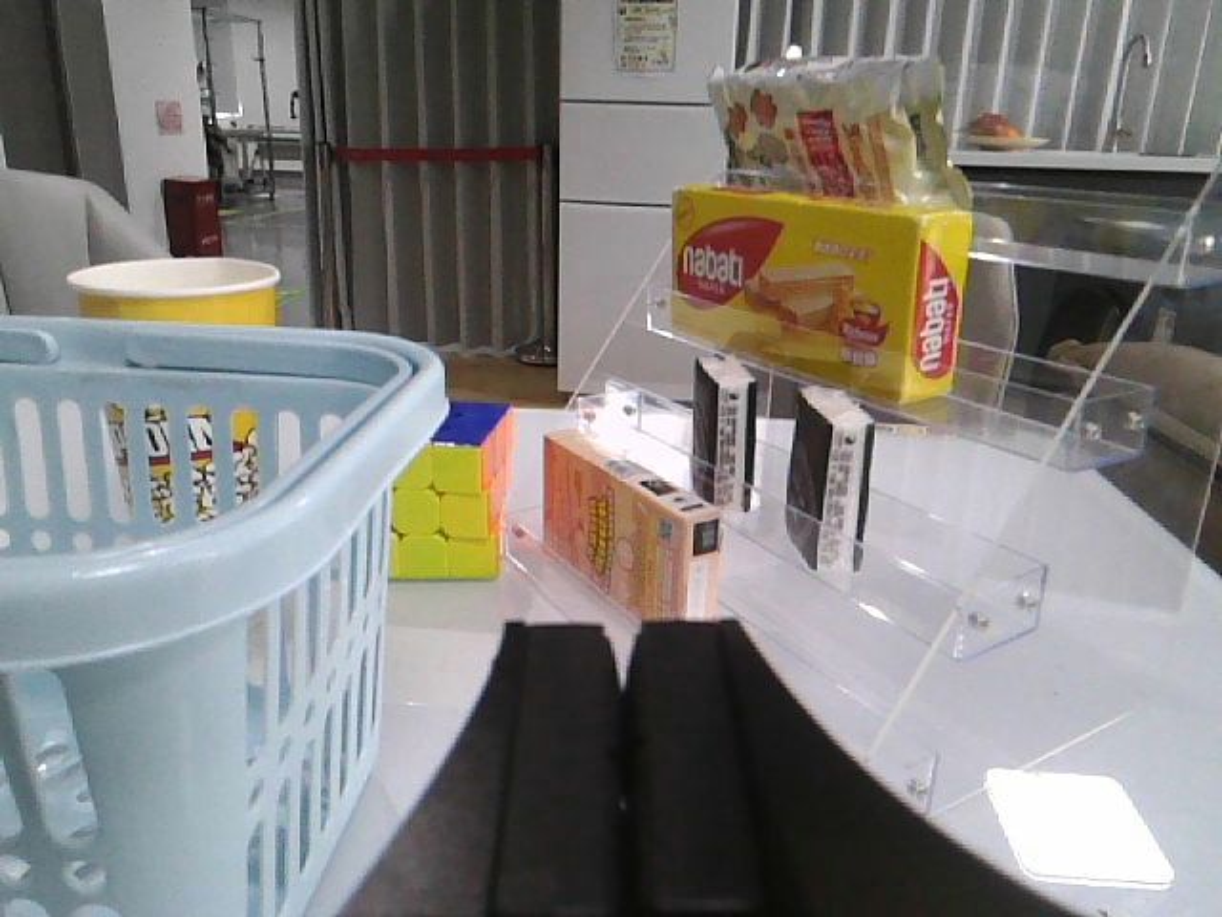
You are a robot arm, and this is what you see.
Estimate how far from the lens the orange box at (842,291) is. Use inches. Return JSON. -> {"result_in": 18.9}
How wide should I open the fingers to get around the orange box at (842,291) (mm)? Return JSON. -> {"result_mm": 91}
